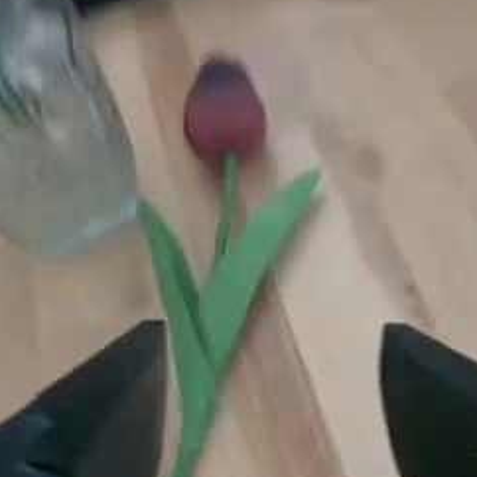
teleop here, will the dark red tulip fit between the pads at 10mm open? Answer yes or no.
No.
